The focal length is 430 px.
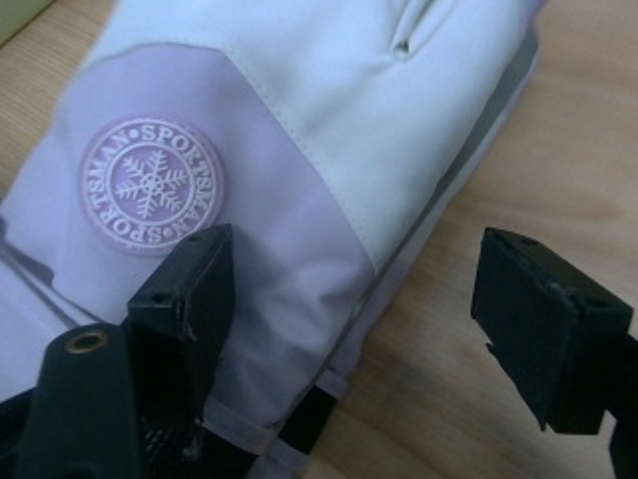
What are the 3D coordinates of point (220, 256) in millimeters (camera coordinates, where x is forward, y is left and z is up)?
(84, 19, -3)

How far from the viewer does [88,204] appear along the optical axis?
8.9 cm

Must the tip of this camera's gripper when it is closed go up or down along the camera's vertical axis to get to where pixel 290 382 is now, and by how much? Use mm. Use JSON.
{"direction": "down", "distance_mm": 23}

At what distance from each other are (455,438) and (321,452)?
3.7 centimetres

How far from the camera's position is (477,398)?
4.79 inches

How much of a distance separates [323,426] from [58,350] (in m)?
0.083

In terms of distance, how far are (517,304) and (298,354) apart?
0.149 ft

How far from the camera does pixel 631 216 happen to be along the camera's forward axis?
138mm

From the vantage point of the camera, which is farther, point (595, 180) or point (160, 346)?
point (595, 180)

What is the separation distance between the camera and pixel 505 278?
0.280 ft

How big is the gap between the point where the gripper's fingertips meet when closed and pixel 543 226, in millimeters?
73

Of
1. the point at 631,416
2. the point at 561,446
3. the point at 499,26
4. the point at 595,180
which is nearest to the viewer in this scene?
the point at 631,416

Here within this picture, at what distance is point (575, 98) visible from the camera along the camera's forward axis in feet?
0.528

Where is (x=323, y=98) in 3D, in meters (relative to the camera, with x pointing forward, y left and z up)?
(0.091, -0.001, 0.030)

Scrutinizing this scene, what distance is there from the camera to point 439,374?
126mm

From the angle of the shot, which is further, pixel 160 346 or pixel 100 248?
pixel 100 248

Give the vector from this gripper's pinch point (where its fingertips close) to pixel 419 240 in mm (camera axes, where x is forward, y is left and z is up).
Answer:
(31, -26, 8)

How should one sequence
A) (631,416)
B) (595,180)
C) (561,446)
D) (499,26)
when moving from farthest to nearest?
1. (595,180)
2. (561,446)
3. (499,26)
4. (631,416)

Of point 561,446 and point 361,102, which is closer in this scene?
point 361,102

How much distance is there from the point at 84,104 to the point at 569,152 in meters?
0.150

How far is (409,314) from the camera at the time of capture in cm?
13.5

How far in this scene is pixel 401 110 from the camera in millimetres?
90

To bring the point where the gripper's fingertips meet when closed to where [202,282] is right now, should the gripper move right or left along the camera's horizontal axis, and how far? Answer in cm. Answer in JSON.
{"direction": "left", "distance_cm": 2.7}

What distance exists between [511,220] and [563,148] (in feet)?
0.115

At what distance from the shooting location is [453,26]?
3.50 inches

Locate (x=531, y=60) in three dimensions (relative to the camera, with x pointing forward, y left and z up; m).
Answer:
(0.167, -0.082, 0.069)
